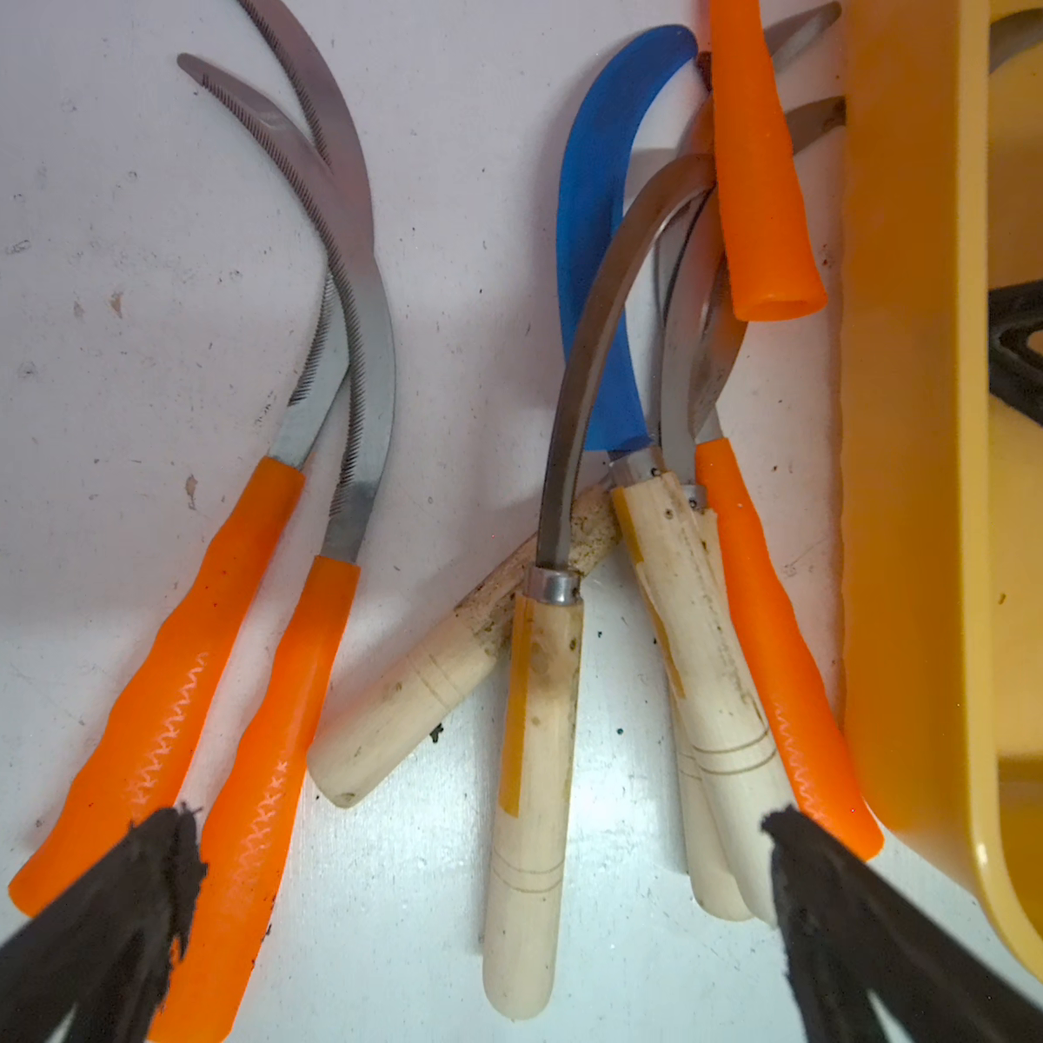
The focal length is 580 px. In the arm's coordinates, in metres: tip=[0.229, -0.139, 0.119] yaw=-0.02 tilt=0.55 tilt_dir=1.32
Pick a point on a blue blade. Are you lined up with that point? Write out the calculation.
Blue blade: at (654, 56)
Where the gripper would land: (428, 706)
Gap right in the image ≈ 0.083 m
Gap up in the image ≈ 0.213 m
Image right, in the arm's axes = (cos(yaw), sin(yaw)) = (cos(-0.02), sin(-0.02)) = (1.000, -0.020)
Image up, in the arm's axes = (-sin(yaw), cos(yaw)) = (0.020, 1.000)
Move = gap right × image right + gap up × image up = 0.083 × (1.000, -0.020) + 0.213 × (0.020, 1.000) = (0.087, 0.211) m
New position = tip + move = (0.229, -0.139) + (0.087, 0.211) = (0.316, 0.072) m
Length of the move = √(0.087² + 0.211²) = 0.228 m
Lined up (within 0.02 m)? 0.228 ≥ 0.02, so no
